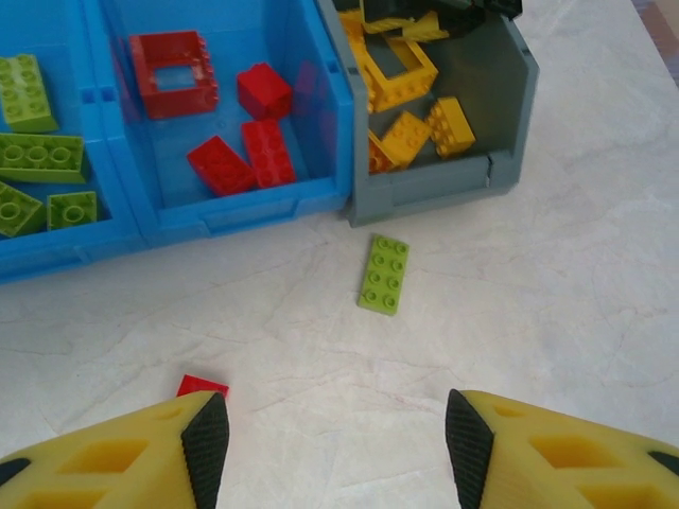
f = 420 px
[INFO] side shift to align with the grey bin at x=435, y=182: Right by 8.1 cm
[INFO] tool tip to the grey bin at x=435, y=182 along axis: 25.4 cm
